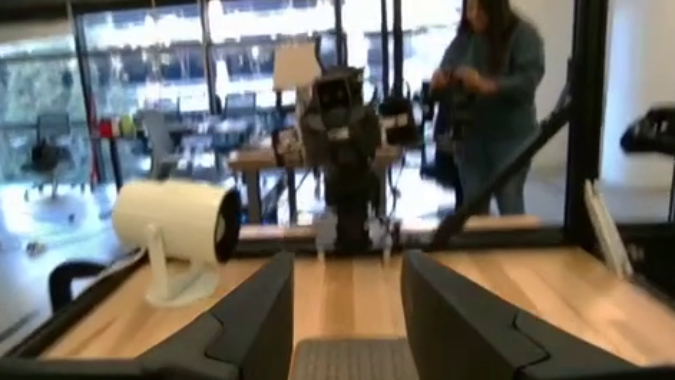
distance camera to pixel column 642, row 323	1.8 feet.
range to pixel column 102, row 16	14.1 feet.
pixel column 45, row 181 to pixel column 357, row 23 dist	11.5 feet.
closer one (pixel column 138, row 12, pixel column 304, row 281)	Pixel column 304, row 281.
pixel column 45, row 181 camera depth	15.1 feet.
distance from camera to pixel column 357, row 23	13.8 feet.
